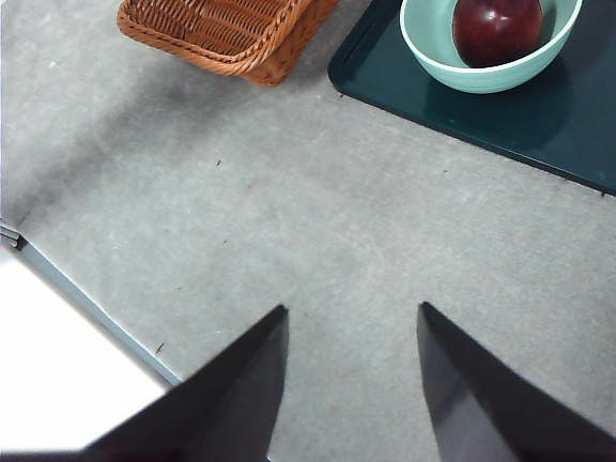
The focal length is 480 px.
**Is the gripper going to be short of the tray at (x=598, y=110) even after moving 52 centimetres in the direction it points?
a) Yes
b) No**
b) No

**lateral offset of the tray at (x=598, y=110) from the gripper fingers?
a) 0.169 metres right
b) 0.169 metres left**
a) 0.169 metres right

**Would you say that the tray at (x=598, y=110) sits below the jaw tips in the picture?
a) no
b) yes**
a) no

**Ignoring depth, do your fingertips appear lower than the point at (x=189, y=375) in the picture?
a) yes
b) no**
b) no

